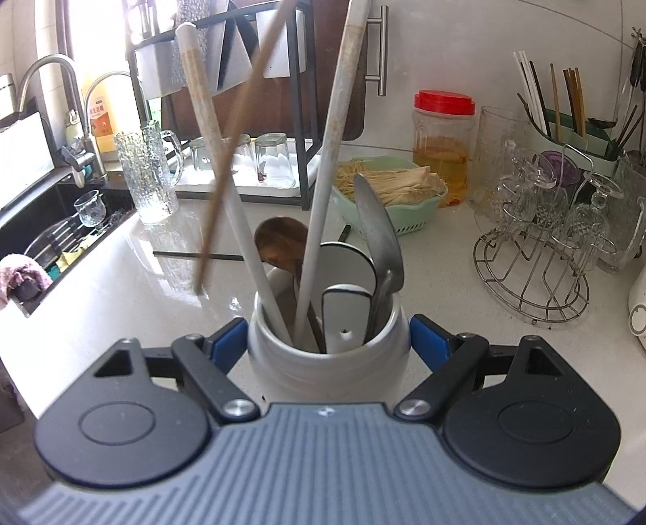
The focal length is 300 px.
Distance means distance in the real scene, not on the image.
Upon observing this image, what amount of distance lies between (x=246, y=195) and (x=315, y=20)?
0.302 metres

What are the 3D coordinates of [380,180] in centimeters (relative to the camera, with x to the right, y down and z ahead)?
(6.3, -8.1, 35.0)

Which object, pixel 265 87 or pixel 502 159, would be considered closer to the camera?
pixel 502 159

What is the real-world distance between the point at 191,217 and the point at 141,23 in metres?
0.352

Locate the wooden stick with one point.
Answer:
[235, 133]

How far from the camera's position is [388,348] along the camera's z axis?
0.110 meters

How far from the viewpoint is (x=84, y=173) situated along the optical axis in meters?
0.599

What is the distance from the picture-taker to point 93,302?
0.948ft

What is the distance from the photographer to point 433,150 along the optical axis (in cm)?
39.3

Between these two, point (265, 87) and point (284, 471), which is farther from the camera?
point (265, 87)

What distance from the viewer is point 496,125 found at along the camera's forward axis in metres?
0.352

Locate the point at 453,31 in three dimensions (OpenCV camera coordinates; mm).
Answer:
(196, -337, 343)

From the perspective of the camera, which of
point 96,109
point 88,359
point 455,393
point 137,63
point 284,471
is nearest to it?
point 284,471

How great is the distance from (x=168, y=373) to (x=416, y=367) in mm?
202

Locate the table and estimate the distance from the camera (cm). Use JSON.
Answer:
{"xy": [133, 291], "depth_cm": 30.7}

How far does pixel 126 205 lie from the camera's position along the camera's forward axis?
0.580m

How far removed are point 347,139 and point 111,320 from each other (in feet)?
1.346

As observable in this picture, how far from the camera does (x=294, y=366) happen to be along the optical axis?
4.09 inches

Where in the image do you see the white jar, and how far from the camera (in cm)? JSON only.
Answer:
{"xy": [323, 359], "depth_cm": 10.2}

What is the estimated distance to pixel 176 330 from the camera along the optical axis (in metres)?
0.264
